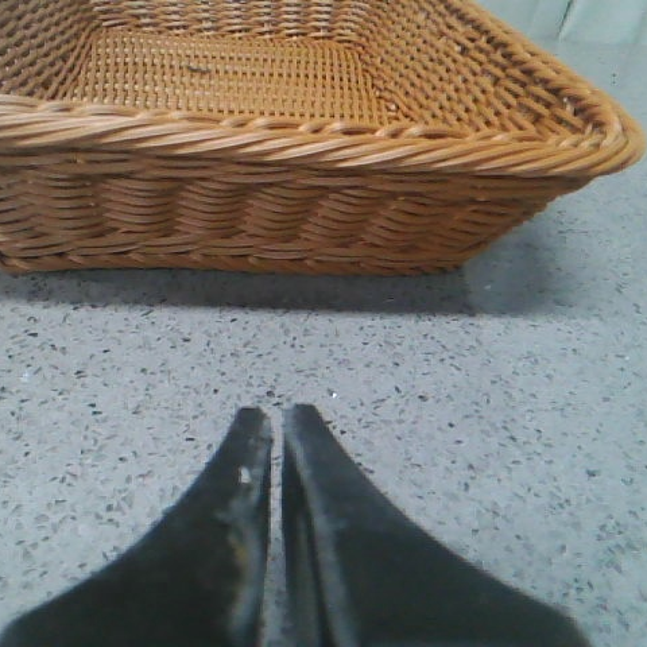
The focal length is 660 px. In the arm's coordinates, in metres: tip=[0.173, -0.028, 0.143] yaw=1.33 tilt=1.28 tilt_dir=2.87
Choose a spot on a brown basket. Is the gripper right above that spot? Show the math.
Brown basket: at (270, 135)
Going straight down, the gripper lands at: (249, 601)
Gap right in the image: about -0.004 m
Gap up in the image: about 0.090 m
Image right, in the arm's axes = (cos(yaw), sin(yaw)) = (cos(1.33), sin(1.33)) = (0.238, 0.971)
Image up, in the arm's axes = (-sin(yaw), cos(yaw)) = (-0.971, 0.238)
Move = gap right * image right + gap up * image up = -0.004 * (0.238, 0.971) + 0.090 * (-0.971, 0.238) = (-0.088, 0.018) m
Goal = tip + move = (0.173, -0.028) + (-0.088, 0.018) = (0.085, -0.010) m
Length of the move = sqrt((-0.088)^2 + 0.018^2) = 0.090 m
Lined up (within 0.02 m)? 0.090 >= 0.02, so no
